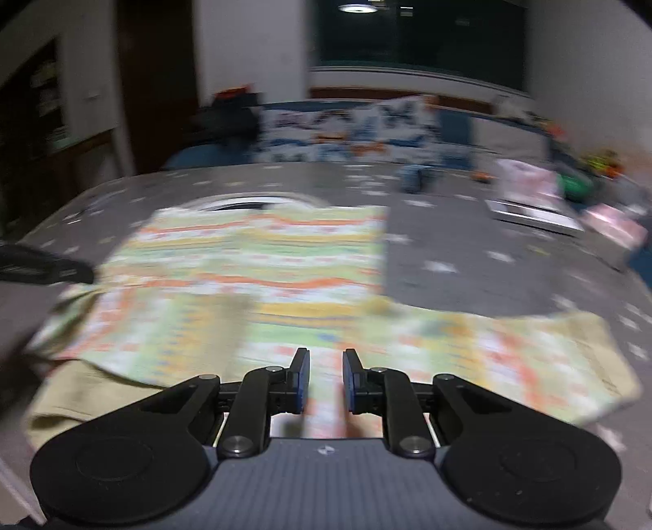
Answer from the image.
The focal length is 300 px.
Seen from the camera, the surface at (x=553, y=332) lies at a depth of 20.8 centimetres.
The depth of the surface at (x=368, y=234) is 33.5 centimetres.
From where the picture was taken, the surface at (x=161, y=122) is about 203.5 centimetres away.
